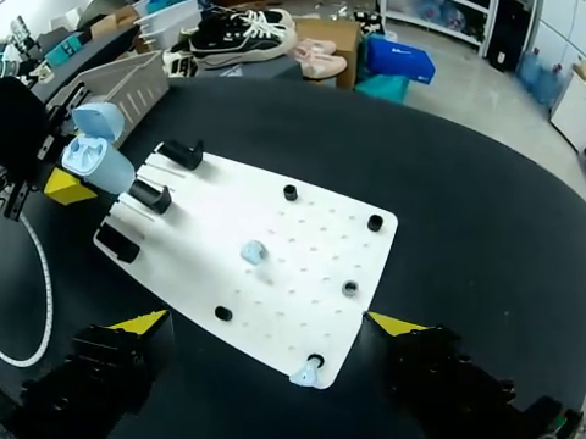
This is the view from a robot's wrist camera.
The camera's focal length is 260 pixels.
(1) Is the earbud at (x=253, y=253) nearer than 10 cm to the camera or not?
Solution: nope
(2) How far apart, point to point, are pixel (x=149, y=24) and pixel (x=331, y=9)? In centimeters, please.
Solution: 234.8 cm
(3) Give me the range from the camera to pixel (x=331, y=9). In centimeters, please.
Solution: 237.5 cm
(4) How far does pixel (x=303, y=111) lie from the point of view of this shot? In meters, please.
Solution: 0.310 m
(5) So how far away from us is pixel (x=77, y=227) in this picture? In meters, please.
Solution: 0.262 m
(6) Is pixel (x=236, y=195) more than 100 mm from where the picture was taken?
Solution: yep
